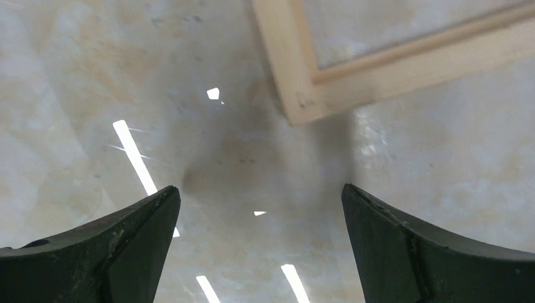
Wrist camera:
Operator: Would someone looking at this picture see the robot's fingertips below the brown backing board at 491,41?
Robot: Yes.
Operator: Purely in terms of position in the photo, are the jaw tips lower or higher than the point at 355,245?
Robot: The jaw tips are higher in the photo.
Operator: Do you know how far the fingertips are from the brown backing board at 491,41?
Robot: 127 millimeters from the fingertips.
